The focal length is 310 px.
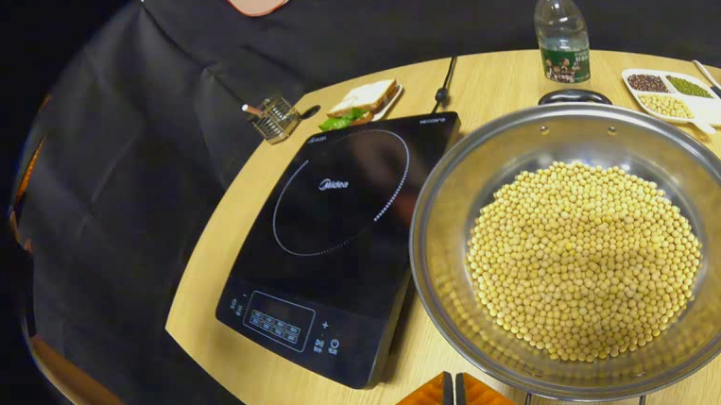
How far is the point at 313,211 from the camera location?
0.350 meters

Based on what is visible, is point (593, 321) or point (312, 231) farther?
point (312, 231)

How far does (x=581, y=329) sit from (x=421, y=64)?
0.683m

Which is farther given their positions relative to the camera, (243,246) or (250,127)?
(250,127)

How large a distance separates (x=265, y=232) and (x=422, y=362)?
256 millimetres

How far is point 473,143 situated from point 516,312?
165mm

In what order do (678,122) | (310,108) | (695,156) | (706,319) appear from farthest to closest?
(310,108) → (678,122) → (695,156) → (706,319)

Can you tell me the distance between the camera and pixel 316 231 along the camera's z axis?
32.5 cm

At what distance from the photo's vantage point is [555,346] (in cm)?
15.5

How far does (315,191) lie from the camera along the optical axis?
37.5 cm

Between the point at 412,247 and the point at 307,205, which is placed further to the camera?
the point at 307,205

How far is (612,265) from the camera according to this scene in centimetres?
16.7

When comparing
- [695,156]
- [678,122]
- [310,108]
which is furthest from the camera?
[310,108]

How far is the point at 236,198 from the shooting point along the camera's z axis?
0.618m

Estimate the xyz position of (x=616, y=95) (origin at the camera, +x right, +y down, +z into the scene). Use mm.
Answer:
(343, -201, 298)

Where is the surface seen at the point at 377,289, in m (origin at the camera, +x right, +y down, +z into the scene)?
(0.012, 0.081, 0.241)

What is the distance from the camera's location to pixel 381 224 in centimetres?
28.5

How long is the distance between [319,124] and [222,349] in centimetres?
51.2

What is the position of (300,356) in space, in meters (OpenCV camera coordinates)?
(-0.062, 0.148, 0.235)

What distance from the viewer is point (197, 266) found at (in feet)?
1.790

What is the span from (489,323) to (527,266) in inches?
2.42

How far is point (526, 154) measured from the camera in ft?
0.824

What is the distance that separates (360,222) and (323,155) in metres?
0.167
